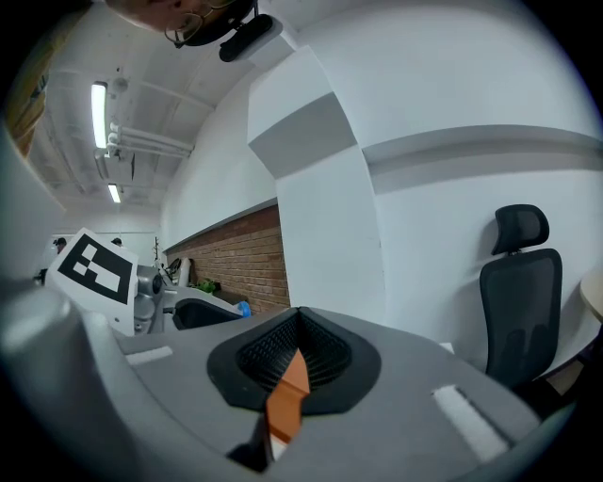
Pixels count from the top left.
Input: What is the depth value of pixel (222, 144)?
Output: 1.084 m
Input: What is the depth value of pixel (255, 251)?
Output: 1.042 m
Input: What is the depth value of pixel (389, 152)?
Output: 0.489 m
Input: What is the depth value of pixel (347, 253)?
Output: 0.493 m
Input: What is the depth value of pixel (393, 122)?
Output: 0.390 m
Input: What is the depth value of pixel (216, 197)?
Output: 1.107 m
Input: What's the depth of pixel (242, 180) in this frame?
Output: 0.893 m
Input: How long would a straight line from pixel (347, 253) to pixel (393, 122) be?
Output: 0.523 m
